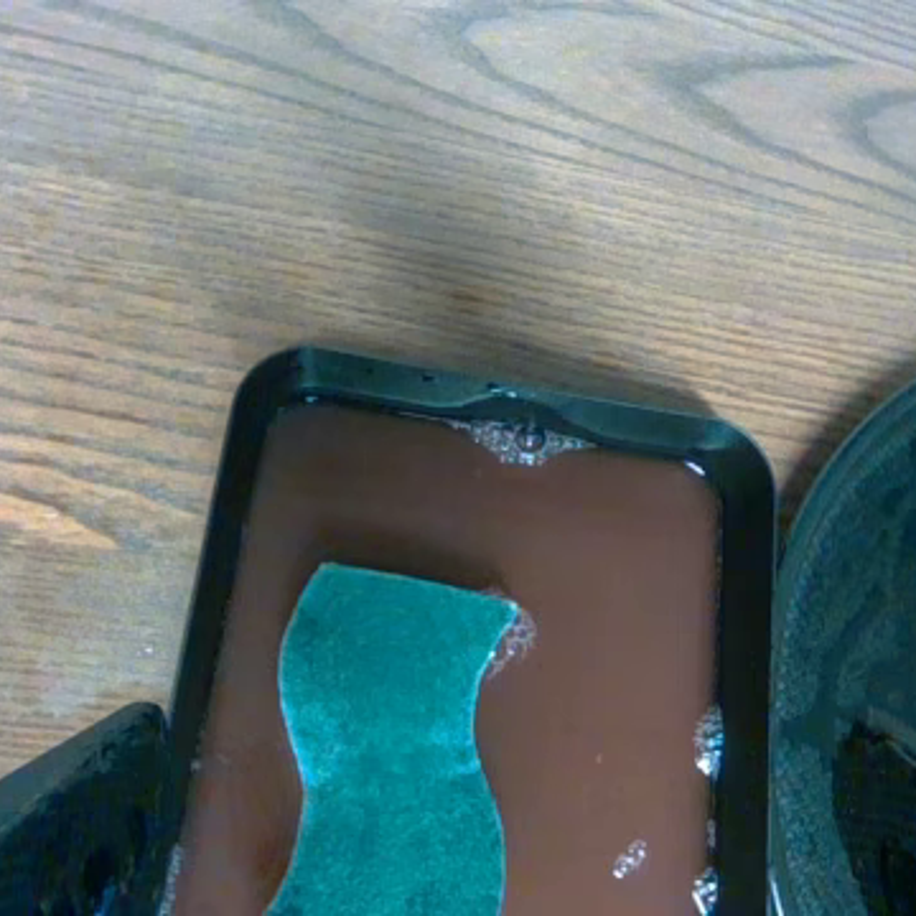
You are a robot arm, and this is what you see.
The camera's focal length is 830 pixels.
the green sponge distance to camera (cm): 26.1
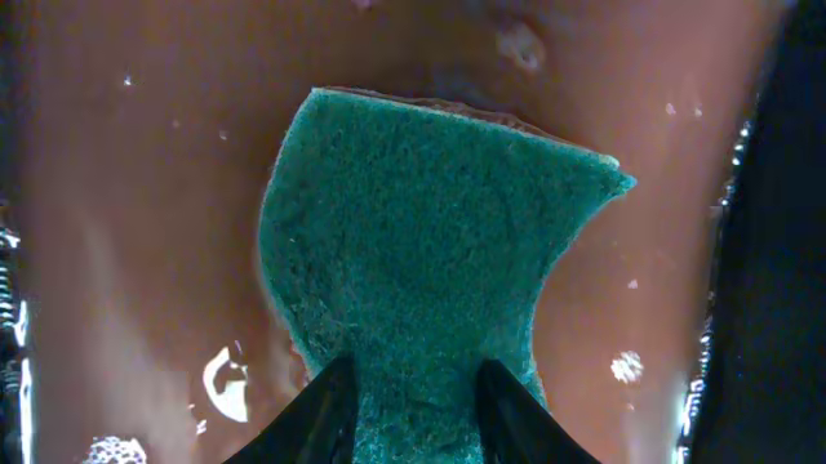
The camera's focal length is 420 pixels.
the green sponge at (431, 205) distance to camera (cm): 8.0
